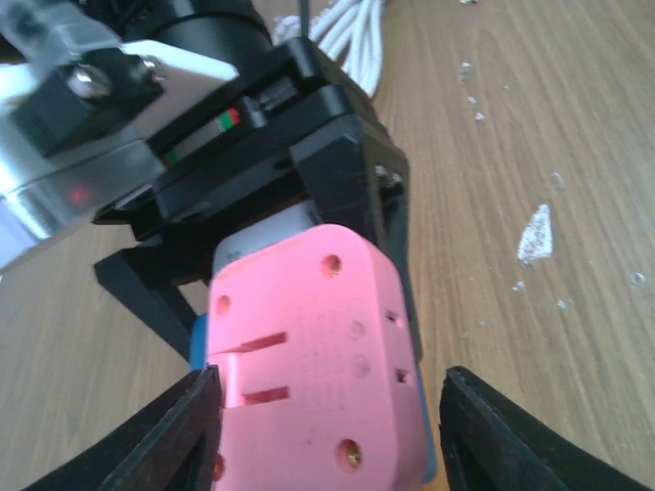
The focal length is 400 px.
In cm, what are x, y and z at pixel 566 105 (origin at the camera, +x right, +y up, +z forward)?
(11.8, 7.1, 19.5)

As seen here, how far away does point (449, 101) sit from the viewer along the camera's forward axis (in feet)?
0.76

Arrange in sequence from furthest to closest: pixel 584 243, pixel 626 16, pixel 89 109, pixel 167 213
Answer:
1. pixel 626 16
2. pixel 584 243
3. pixel 167 213
4. pixel 89 109

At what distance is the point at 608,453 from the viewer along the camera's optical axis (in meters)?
0.14

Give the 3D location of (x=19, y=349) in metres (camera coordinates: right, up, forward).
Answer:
(-0.304, -0.099, 0.394)

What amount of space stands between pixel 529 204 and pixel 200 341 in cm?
15.6

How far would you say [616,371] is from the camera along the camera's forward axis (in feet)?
0.48

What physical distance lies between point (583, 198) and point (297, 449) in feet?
0.54

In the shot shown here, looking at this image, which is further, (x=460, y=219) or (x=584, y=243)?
(x=460, y=219)

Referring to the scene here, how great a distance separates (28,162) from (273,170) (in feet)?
0.21

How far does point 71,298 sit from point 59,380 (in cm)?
7.9

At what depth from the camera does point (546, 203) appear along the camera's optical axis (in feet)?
0.60

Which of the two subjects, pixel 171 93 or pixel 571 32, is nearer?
pixel 171 93

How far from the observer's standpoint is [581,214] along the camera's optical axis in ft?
0.57

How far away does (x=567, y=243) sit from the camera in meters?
0.17

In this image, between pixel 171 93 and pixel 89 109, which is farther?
pixel 171 93

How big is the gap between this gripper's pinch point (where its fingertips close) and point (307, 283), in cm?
2.7

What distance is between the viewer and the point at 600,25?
202 mm

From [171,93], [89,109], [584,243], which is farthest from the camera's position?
[584,243]

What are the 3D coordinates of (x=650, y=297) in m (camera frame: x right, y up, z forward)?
(0.122, -0.018, 0.149)

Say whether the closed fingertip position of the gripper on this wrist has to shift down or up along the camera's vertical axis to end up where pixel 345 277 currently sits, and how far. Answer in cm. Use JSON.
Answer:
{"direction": "up", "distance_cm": 2.8}

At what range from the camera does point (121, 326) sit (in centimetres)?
31.8

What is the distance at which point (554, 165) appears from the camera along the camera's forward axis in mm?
187

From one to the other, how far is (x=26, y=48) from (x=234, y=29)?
7.7cm

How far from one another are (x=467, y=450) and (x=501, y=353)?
113mm

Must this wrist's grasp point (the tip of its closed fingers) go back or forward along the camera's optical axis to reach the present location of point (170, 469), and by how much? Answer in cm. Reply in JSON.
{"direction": "back", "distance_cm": 3.1}

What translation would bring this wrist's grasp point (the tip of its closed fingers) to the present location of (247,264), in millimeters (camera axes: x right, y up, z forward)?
(-23, 30, 16)
